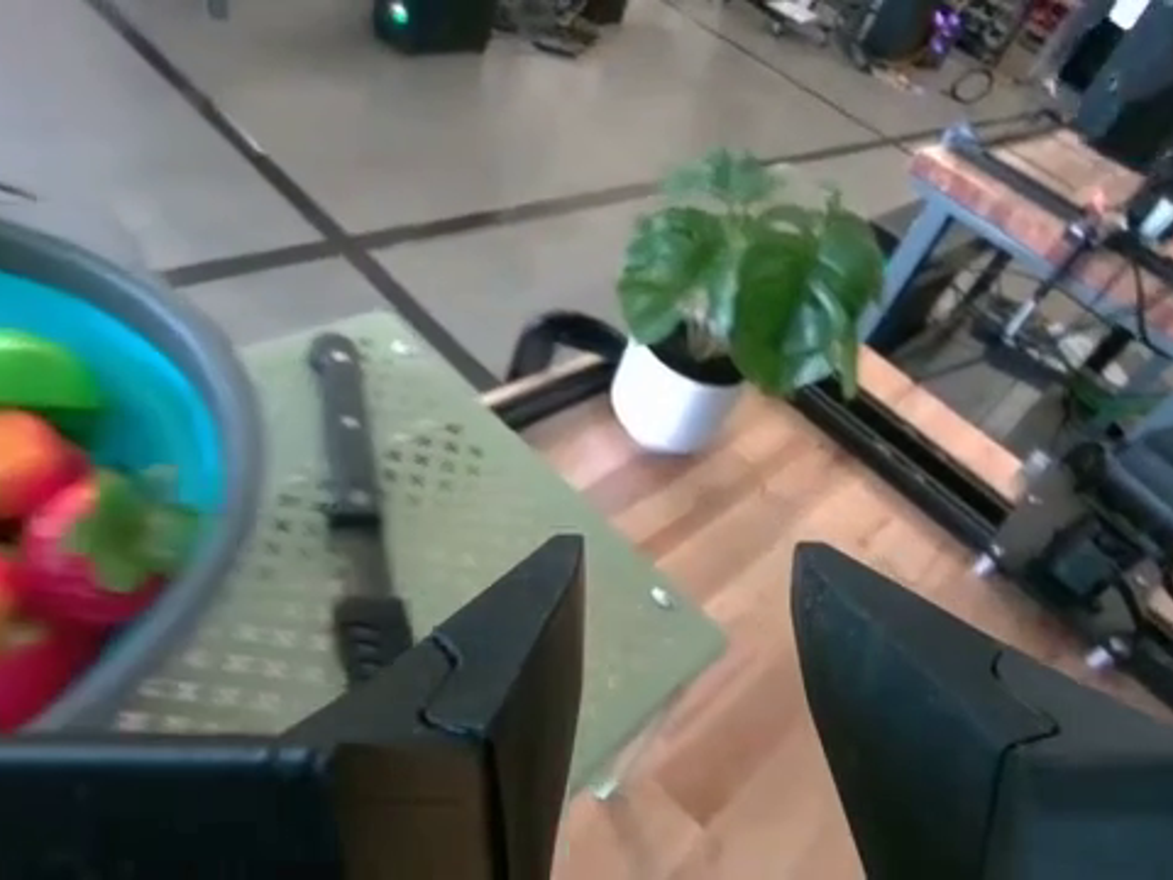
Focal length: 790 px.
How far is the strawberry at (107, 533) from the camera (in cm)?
17.3
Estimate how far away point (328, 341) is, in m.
0.354
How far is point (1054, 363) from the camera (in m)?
2.573
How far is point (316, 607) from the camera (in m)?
0.268
